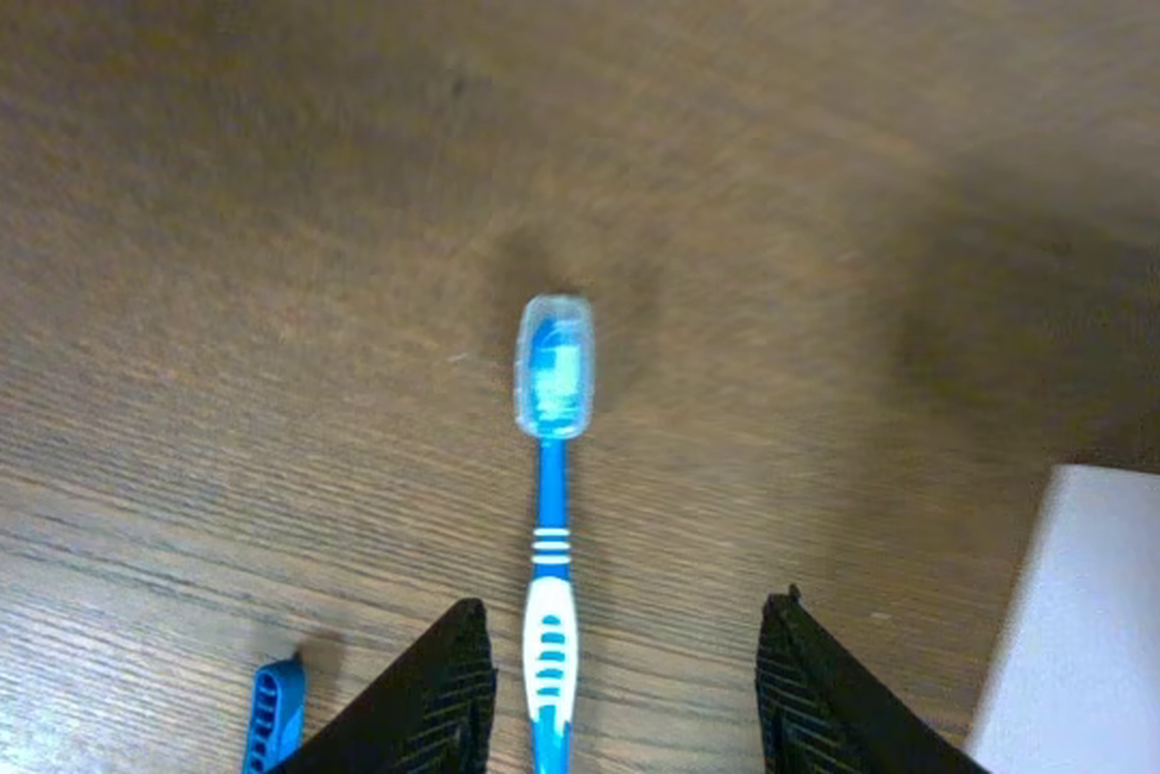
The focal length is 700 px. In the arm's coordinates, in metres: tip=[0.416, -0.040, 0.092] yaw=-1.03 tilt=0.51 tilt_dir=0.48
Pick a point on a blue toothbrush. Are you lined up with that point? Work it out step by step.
Blue toothbrush: at (555, 362)
Going straight down, the gripper lands at: (612, 528)
Offset right in the picture ≈ -0.015 m
Offset up in the picture ≈ 0.044 m
Picture right, in the arm's axes = (cos(yaw), sin(yaw)) = (cos(-1.03), sin(-1.03)) = (0.515, -0.857)
Picture up, in the arm's axes = (-sin(yaw), cos(yaw)) = (0.857, 0.515)
Move = offset right × picture right + offset up × picture up = -0.015 × (0.515, -0.857) + 0.044 × (0.857, 0.515) = (0.030, 0.036) m
Goal = tip + move = (0.416, -0.040) + (0.030, 0.036) = (0.446, -0.004) m
Distance to move = √(0.030² + 0.036²) = 0.047 m
Lined up (within 0.02 m)? 0.047 ≥ 0.02, so no
